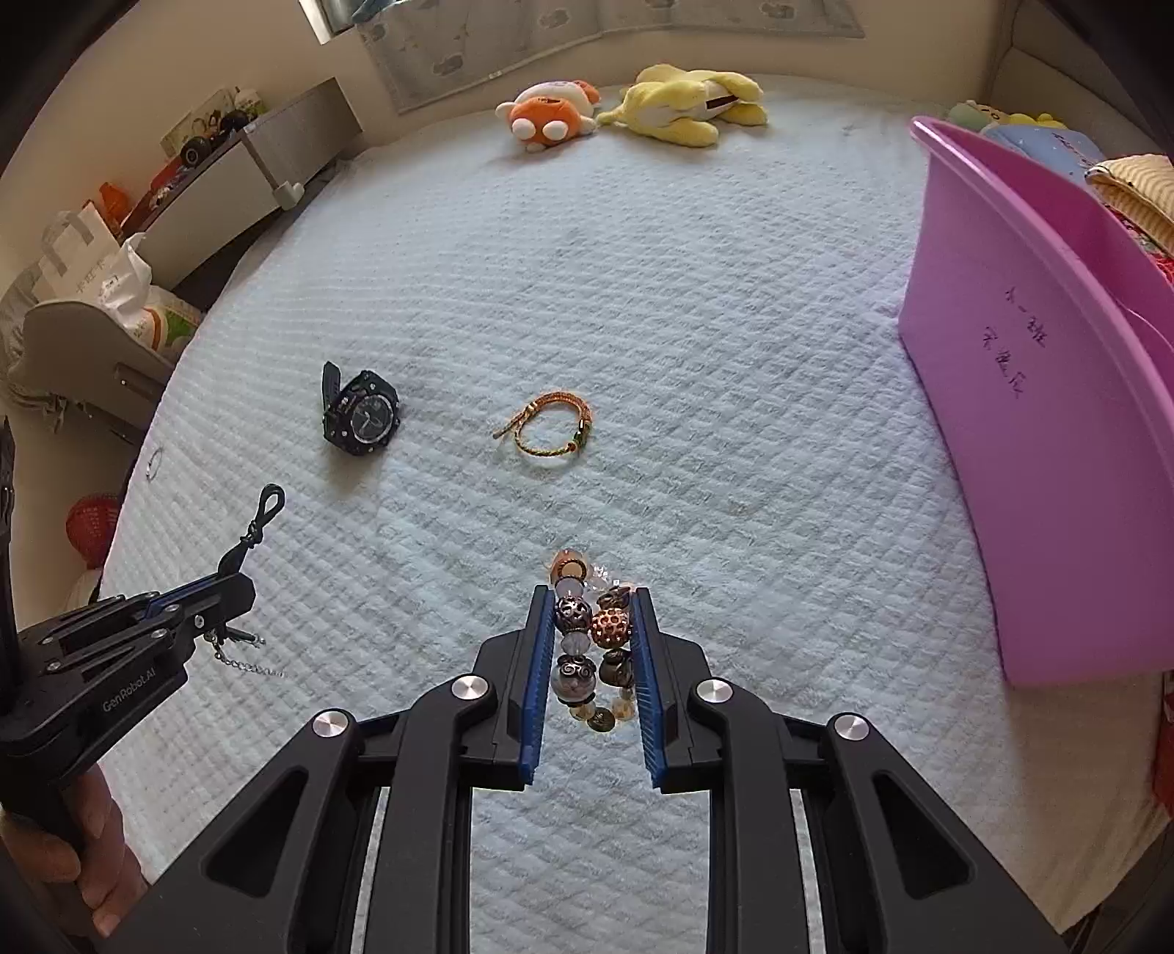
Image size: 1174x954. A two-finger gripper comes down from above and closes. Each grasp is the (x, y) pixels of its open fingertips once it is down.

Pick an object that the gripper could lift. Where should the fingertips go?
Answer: [[323, 452], [396, 374]]

